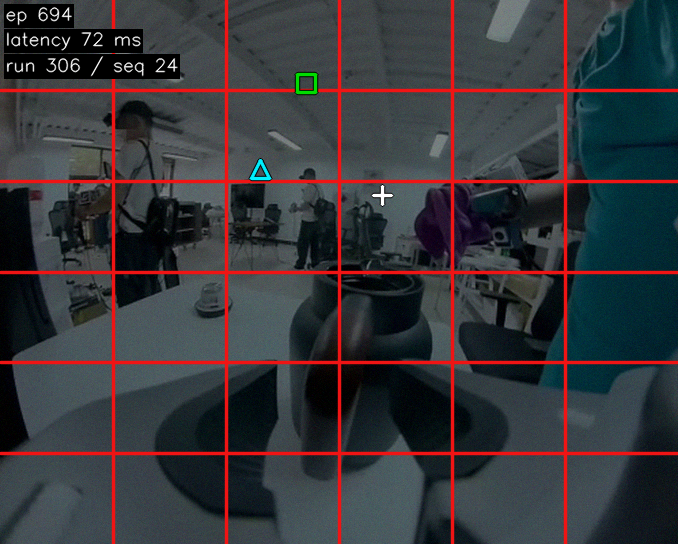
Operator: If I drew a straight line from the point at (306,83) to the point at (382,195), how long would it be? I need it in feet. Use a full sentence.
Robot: From the point at (306,83) to the point at (382,195) it is 9.4 ft.
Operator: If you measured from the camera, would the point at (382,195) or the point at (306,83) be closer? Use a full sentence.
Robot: Checking the point at (382,195) against the point at (306,83), the one with less depth is the point at (306,83).
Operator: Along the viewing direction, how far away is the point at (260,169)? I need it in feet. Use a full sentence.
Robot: From the viewpoint of this photo, the point at (260,169) is 15.7 ft away.
